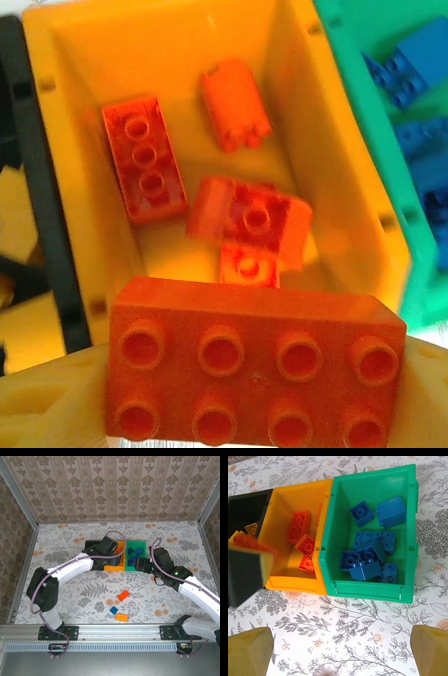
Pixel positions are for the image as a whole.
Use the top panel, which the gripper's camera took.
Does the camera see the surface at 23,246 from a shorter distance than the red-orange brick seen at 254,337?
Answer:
No.
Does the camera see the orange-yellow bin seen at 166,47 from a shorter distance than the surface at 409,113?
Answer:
Yes.
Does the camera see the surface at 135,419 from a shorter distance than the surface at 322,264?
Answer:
Yes.
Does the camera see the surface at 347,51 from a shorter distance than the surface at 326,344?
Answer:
No.
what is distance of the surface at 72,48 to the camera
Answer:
Around 6.4 inches.
